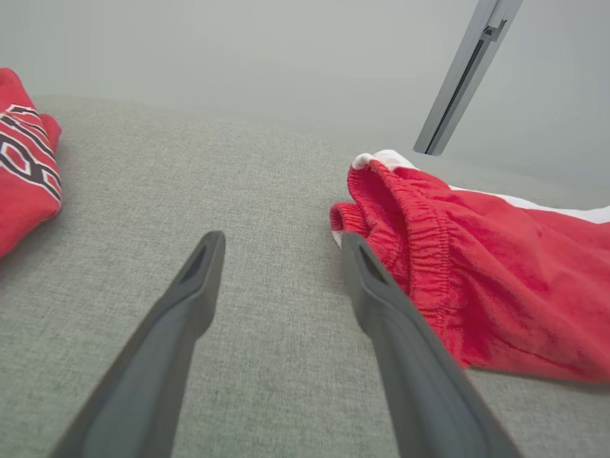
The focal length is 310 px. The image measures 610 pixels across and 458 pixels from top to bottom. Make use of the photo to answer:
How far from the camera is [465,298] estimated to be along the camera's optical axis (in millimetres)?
155

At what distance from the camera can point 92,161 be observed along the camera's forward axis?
0.769 ft

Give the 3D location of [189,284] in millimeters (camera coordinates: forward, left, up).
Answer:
(80, 30, -14)

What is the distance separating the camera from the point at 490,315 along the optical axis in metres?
0.15

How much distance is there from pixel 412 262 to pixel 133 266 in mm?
149

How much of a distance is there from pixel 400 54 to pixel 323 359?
58.2 centimetres

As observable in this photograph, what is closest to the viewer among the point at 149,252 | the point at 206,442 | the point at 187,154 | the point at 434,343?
the point at 434,343

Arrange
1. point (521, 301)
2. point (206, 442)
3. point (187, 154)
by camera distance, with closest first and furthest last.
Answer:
point (206, 442) → point (521, 301) → point (187, 154)

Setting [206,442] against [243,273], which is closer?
[206,442]

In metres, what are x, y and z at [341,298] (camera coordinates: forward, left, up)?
(0.177, -0.020, -0.039)

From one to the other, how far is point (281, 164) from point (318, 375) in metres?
0.19

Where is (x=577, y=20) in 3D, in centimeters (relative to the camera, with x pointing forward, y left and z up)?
(49.6, -46.1, 35.2)

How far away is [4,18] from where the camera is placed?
21.75 inches

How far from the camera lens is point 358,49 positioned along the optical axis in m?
0.56

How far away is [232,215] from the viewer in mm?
213

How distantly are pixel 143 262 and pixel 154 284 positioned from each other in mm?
18

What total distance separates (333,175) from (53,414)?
0.24 meters

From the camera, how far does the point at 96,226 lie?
0.18 m

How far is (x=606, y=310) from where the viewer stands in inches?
6.07

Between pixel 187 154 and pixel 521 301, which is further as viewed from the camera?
pixel 187 154

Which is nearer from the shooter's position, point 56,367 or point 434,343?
point 434,343

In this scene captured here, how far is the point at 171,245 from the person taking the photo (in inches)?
7.22

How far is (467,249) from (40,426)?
194 mm
